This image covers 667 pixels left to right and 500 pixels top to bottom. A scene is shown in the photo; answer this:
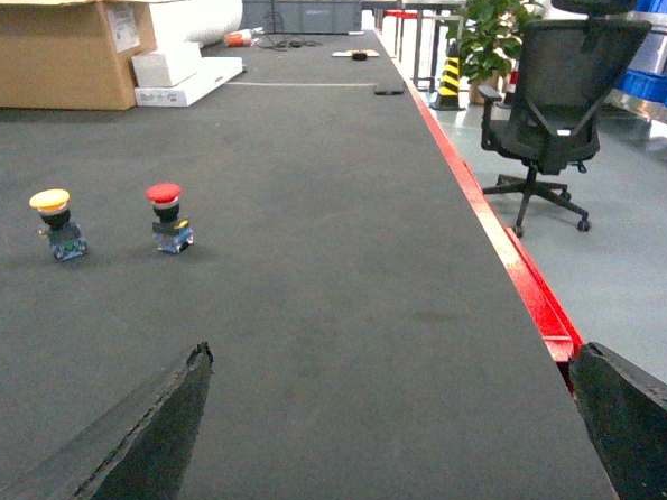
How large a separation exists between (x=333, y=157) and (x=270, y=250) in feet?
1.185

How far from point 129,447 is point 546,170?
7.554ft

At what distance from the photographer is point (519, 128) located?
6.868 ft

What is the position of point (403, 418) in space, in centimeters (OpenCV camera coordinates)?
(5.4, 13.1, 34.7)

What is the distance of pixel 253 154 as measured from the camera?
0.890 meters

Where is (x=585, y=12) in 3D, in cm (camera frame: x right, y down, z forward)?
(98.2, -92.5, 172.2)

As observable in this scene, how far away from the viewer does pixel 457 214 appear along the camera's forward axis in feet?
2.157

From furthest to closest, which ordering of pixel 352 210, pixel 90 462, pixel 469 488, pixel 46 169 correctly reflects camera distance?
1. pixel 46 169
2. pixel 352 210
3. pixel 469 488
4. pixel 90 462

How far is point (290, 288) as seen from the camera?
493 mm

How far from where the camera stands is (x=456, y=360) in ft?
1.302

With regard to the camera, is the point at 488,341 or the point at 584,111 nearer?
the point at 488,341

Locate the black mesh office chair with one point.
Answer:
(548, 101)

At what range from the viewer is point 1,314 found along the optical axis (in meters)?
0.461

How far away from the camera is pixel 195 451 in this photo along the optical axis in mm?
328

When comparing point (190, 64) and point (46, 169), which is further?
point (190, 64)

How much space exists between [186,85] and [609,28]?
164.0 cm

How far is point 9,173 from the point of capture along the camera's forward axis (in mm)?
810

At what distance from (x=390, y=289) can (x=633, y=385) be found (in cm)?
40.8
